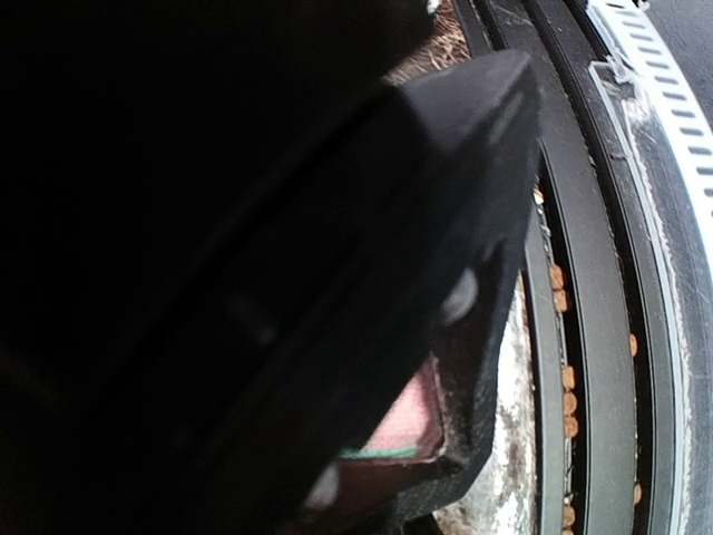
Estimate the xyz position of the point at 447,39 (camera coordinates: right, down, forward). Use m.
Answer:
(0.048, -0.110, 0.157)

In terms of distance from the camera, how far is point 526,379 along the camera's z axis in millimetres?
113

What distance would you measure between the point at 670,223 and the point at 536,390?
8.9 centimetres

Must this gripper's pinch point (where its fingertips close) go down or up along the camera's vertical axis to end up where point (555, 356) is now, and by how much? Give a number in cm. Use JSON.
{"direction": "up", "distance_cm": 2.3}

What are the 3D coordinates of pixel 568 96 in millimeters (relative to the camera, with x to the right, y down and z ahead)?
(99, -77, 140)

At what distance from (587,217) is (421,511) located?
11.7cm

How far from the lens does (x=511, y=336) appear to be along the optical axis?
0.384 ft

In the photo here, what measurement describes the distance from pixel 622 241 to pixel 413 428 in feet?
0.374

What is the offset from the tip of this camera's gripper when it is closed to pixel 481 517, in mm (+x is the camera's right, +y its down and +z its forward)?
(42, 29, 11)

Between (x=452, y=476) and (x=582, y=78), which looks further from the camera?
(x=582, y=78)

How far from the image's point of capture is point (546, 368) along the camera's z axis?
0.113 m

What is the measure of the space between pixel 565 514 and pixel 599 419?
3.6cm

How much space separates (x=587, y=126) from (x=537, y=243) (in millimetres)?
64

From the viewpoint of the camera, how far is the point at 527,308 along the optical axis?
11.9 cm

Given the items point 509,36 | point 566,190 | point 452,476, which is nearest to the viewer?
point 452,476

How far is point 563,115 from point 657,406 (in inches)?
4.83

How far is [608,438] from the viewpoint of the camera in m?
0.102

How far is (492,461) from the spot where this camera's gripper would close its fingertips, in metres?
0.049

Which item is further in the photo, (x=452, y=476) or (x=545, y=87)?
(x=545, y=87)

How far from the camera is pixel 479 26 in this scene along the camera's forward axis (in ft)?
0.517

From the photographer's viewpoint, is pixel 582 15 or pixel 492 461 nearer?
pixel 492 461

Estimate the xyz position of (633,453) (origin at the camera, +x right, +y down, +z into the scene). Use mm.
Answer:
(101, 65, 98)

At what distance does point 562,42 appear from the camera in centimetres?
14.9

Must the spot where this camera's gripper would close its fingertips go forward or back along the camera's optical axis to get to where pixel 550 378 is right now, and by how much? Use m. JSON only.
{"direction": "forward", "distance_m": 0.021}

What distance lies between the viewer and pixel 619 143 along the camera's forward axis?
0.426 ft

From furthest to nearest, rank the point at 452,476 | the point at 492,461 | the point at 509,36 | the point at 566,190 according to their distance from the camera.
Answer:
the point at 509,36, the point at 566,190, the point at 492,461, the point at 452,476

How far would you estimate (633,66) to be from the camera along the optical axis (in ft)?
0.448
